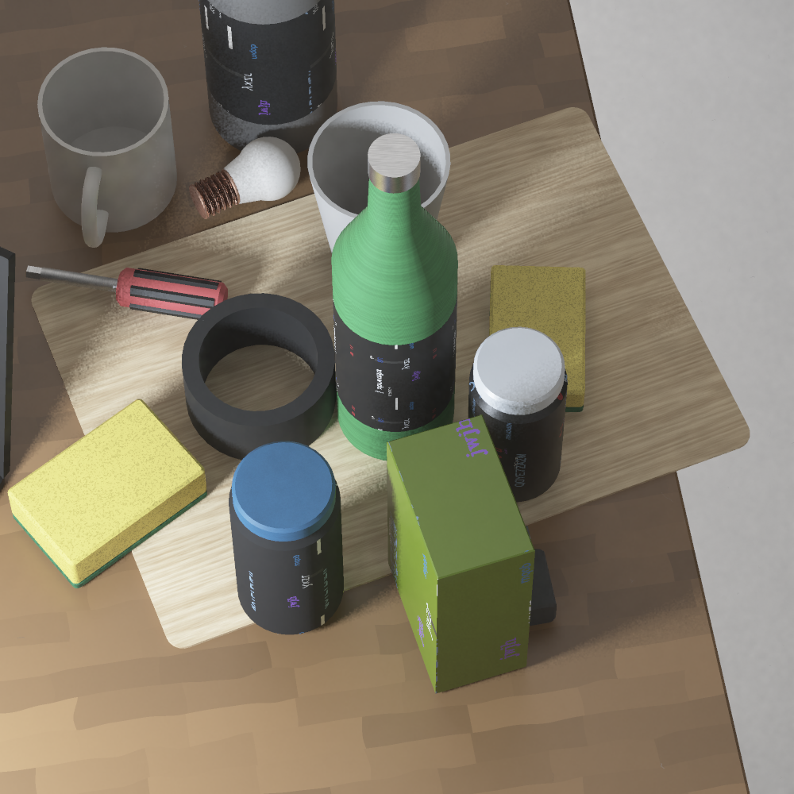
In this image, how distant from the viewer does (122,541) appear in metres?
2.11

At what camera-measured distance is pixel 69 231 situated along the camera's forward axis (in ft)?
7.36

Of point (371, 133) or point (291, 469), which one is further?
point (371, 133)

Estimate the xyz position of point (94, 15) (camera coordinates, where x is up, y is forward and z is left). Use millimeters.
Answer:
(265, 2329, 210)

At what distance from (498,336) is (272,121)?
275mm

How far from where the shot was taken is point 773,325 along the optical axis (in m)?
2.96

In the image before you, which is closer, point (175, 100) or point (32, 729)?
point (32, 729)

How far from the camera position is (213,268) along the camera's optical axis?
2227mm

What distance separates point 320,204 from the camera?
2144mm

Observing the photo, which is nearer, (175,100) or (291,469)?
(291,469)

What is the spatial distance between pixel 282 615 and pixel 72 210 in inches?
13.43

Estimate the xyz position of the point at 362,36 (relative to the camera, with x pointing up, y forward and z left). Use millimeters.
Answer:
(249, 2320, 24)

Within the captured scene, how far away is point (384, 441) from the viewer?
2.13 meters

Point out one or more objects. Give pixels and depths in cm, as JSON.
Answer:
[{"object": "sponge", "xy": [108, 493], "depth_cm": 210.5}, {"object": "jar", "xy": [522, 405], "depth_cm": 202.9}]

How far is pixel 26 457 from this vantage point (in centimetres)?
216.1

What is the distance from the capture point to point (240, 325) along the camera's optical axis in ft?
7.12

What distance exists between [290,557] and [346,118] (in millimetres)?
322

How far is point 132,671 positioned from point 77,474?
0.13 metres
